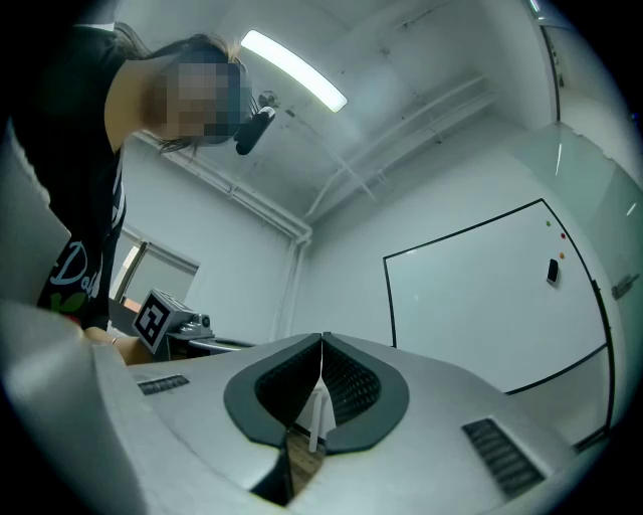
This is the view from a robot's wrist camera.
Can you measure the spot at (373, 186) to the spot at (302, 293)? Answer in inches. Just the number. 73.1
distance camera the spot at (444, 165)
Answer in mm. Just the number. 1270
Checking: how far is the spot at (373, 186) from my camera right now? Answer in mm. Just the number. 2081
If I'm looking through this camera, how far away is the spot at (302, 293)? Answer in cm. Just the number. 205.3
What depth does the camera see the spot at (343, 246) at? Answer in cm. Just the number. 198.8
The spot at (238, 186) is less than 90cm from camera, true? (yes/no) no
